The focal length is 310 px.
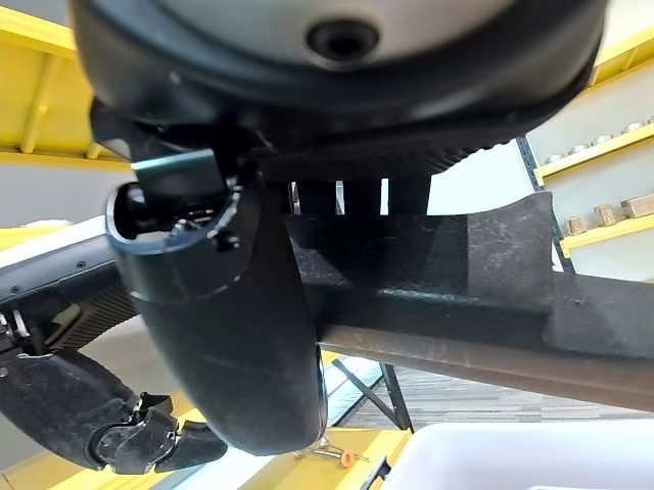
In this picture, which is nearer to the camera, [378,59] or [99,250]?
[378,59]

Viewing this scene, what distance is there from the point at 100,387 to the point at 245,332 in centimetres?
15.1

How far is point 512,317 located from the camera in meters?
0.073

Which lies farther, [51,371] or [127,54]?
[51,371]

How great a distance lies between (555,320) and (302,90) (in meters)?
0.076

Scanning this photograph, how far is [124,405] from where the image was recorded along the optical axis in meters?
0.162

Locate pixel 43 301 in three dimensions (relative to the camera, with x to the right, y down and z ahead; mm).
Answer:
(-141, 24, 153)

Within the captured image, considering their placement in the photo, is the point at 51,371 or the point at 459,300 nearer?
the point at 459,300

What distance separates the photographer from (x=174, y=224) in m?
0.061

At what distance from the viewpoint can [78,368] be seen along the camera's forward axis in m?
0.161

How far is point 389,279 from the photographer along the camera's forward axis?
83 millimetres

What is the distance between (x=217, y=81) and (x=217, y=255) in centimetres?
2.7

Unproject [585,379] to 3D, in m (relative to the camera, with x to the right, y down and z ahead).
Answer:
(0.061, 0.030, 0.072)

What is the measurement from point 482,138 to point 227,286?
5.4 centimetres

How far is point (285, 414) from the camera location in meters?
0.080

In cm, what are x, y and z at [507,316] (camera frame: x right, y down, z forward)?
(4.3, 1.5, 7.3)

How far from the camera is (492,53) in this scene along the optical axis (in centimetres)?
4.5

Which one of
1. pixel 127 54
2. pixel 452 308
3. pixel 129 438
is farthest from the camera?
pixel 129 438

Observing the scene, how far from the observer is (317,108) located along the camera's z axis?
0.050 m

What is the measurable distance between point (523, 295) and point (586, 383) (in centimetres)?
2.5

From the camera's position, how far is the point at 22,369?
0.501 ft

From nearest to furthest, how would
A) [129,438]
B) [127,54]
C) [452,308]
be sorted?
[127,54] < [452,308] < [129,438]

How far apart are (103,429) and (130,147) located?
0.537 ft
